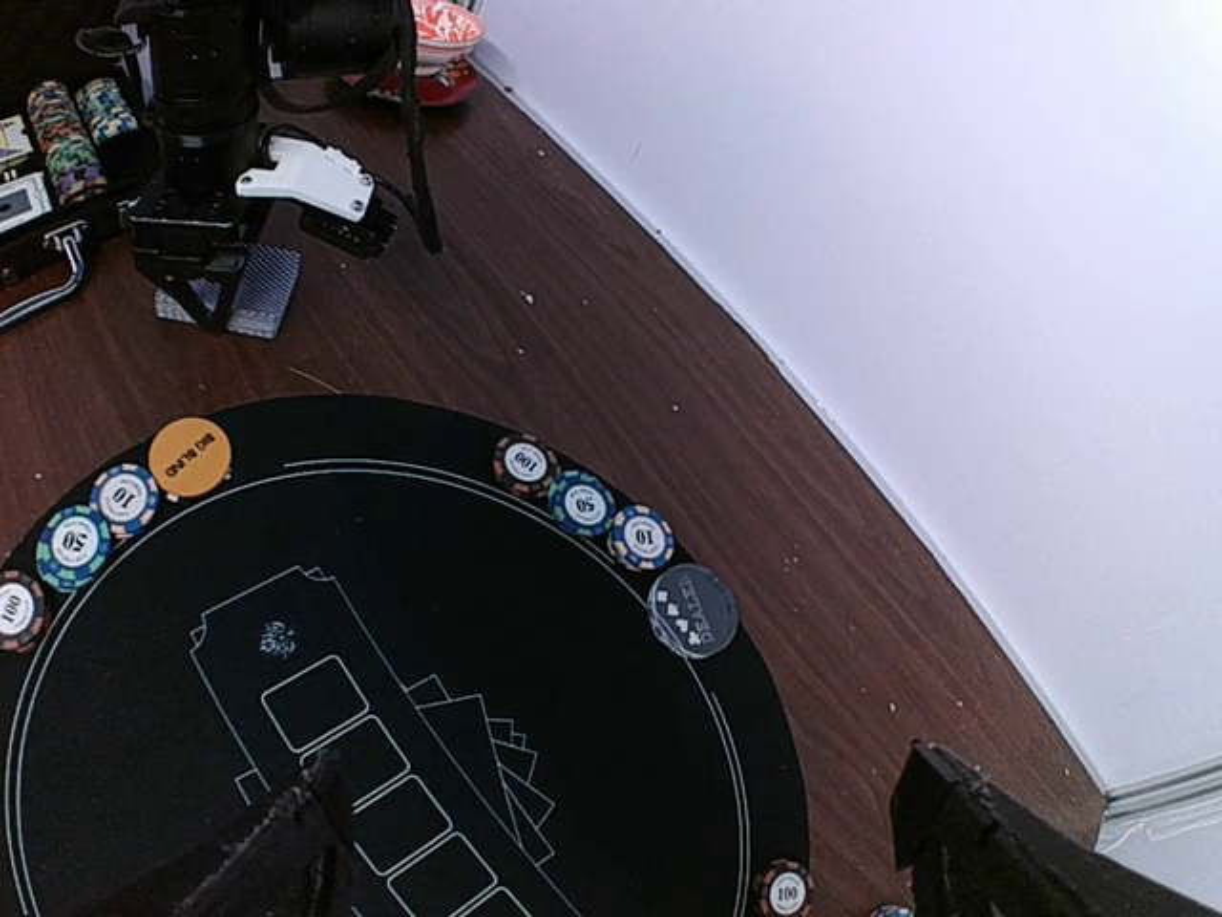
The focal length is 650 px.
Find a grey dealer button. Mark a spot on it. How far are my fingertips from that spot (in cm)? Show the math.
Where the fingertips would meet: at (630, 799), depth ≈ 9.2 cm
Grey dealer button: at (692, 612), depth ≈ 38.7 cm
Forward = object depth - fingertip depth = 38.7 - 9.2 = 29.5 cm
Right of the fingertips ≈ 4.3 cm
Down from the fingertips ≈ 4.3 cm
Distance = √(forward² + right² + down²) = √(29.5² + 4.3² + 4.3²) = 30.1 cm
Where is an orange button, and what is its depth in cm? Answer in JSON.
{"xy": [189, 455], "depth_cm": 30.0}
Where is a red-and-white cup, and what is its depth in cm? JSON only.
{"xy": [443, 27], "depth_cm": 58.2}
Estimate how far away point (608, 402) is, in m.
0.460
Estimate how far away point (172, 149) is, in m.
0.240
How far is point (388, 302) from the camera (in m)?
0.422
